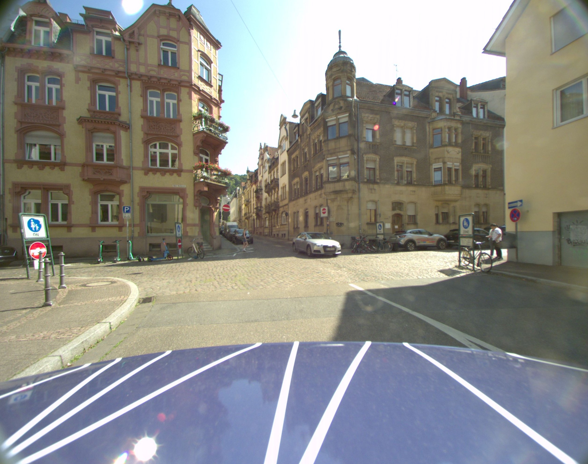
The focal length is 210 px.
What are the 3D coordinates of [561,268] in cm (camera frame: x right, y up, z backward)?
(995, -136, -773)

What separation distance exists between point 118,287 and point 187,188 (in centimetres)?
981

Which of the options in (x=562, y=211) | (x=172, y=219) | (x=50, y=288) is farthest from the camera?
(x=172, y=219)

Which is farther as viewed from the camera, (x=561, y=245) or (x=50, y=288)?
(x=561, y=245)

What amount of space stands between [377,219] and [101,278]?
1757 centimetres

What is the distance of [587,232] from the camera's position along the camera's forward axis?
23.5 feet

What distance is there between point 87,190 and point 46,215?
2594 millimetres

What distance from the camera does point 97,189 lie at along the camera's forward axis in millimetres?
13450

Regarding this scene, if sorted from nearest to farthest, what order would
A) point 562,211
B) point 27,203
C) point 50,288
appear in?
point 50,288
point 562,211
point 27,203

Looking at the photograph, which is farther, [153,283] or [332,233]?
[332,233]

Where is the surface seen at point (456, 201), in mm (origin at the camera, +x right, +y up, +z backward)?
(14728, 2773, -19009)

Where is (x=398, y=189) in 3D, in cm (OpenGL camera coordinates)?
(912, 369, -1835)

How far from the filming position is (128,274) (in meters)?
8.60

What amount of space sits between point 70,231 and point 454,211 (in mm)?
29562

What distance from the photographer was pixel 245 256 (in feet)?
46.8

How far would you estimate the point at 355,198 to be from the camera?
17.4m

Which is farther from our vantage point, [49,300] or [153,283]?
[153,283]

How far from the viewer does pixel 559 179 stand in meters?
7.60

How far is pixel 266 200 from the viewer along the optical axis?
39210 millimetres

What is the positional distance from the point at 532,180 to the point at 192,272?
46.5 feet

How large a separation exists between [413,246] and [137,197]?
732 inches

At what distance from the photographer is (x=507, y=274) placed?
7244 mm

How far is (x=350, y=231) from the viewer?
56.5ft
